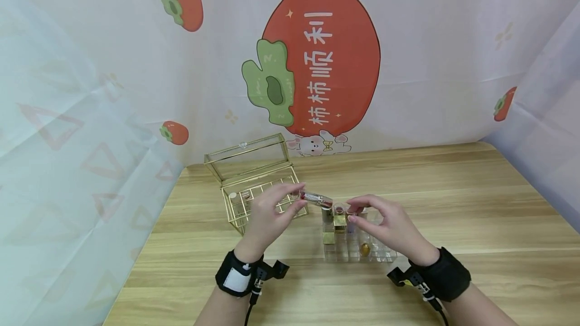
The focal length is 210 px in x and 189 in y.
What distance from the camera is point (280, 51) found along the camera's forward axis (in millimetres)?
435

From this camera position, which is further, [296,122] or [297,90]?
[296,122]

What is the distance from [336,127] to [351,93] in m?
0.120

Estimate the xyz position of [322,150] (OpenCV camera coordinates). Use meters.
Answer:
(0.087, -0.044, 0.689)

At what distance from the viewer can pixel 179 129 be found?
57.1cm

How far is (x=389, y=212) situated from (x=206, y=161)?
1.268 ft

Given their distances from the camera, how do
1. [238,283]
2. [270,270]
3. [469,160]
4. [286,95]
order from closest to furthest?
[238,283] < [270,270] < [286,95] < [469,160]

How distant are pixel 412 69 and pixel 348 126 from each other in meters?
0.205

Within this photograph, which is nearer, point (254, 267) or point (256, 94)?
point (254, 267)

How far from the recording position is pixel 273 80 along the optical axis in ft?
1.594

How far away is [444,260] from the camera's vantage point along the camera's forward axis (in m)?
0.309

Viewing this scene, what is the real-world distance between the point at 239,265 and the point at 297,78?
18.17 inches

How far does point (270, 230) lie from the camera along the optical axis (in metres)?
0.333

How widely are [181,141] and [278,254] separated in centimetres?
42.8

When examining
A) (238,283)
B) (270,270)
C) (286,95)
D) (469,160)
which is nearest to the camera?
(238,283)

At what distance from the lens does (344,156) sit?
2.231 ft

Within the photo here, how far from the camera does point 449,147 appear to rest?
64.2cm

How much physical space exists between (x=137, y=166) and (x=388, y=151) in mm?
738

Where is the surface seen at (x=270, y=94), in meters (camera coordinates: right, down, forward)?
(-0.060, -0.184, 0.515)

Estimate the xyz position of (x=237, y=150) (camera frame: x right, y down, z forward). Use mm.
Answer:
(-130, -31, 478)

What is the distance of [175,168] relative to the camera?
725mm

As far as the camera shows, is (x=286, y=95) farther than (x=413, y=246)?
Yes

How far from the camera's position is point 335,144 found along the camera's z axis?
0.662 m
